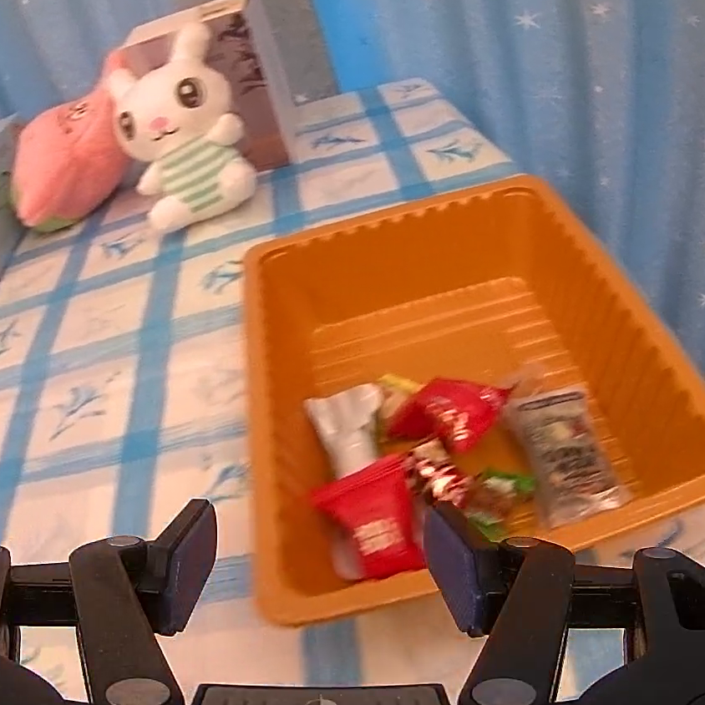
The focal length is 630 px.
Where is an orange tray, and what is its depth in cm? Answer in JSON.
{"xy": [477, 282], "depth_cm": 43.6}
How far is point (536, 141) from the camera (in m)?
0.806
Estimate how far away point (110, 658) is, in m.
0.063
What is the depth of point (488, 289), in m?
0.433
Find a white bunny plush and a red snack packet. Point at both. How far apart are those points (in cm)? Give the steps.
White bunny plush: at (175, 120), depth ≈ 53.8 cm
Red snack packet: at (453, 411), depth ≈ 32.2 cm
Difference in the image plane ≈ 32.2 cm
Depth difference = 53.8 - 32.2 = 21.6 cm
Total distance = sqrt(difference in the image plane^2 + depth difference^2) = sqrt(32.2^2 + 21.6^2) = 38.8 cm
